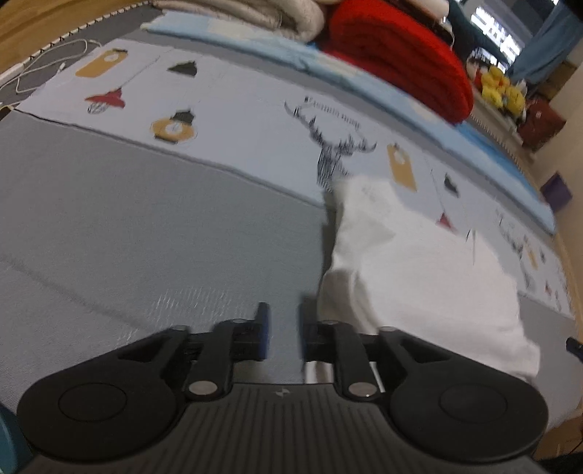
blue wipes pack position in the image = not in view
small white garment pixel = x=418, y=269
